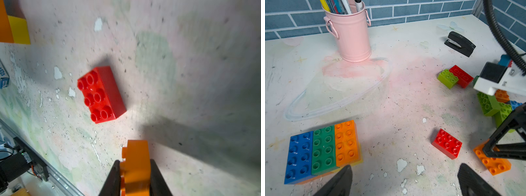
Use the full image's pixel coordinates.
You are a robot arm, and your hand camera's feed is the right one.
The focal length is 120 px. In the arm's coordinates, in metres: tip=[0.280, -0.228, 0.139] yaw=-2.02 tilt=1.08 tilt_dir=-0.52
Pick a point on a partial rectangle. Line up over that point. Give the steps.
Partial rectangle: pixel (322, 146)
Where the gripper would land: (395, 176)
Error right in the picture ≈ -0.120 m
Error up in the picture ≈ 0.034 m
Picture right, in the arm's axes = (cos(yaw), sin(yaw)) = (cos(-2.02), sin(-2.02)) = (-0.434, -0.901)
Picture up, in the arm's axes = (-sin(yaw), cos(yaw)) = (0.901, -0.434)
Move = error right × picture right + error up × picture up = -0.120 × (-0.434, -0.901) + 0.034 × (0.901, -0.434) = (0.083, 0.093) m
Goal = tip + move = (0.280, -0.228) + (0.083, 0.093) = (0.363, -0.135) m
Length of the move = √(0.083² + 0.093²) = 0.125 m
Lined up before moving (within 0.02 m)? 0.125 ≥ 0.02, so no
